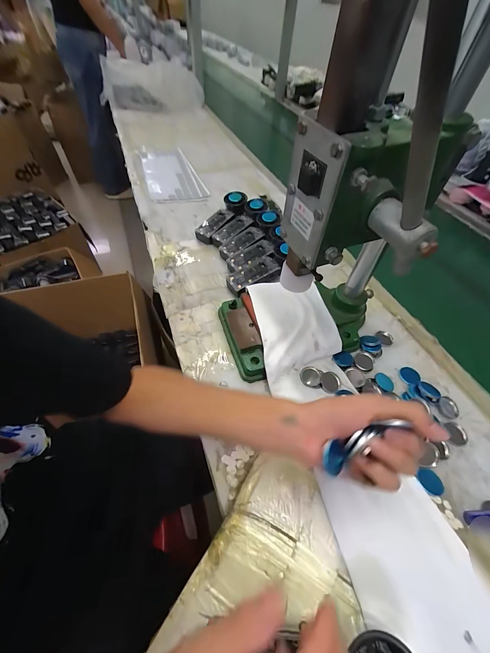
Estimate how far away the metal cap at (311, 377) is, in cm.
41.1
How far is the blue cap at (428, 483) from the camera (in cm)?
32.8
